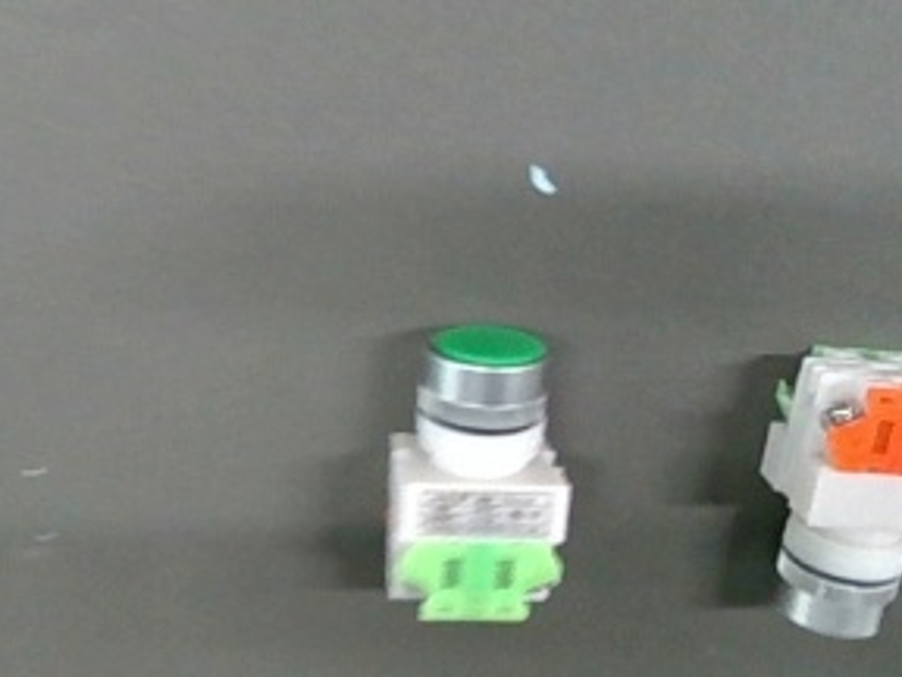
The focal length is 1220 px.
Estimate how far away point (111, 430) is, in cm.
28.5
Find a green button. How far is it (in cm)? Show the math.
Location: (499, 346)
Endpoints: (430, 347), (543, 347)
Size in the image = 543 − 430 = 113 px
Physical size ≈ 2.5 cm
Distance from the camera = focal length × physical size ÷ size in the image = 1220 × 2.5 ÷ 113 = 27.0 cm
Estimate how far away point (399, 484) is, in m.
0.268
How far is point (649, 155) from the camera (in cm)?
26.7
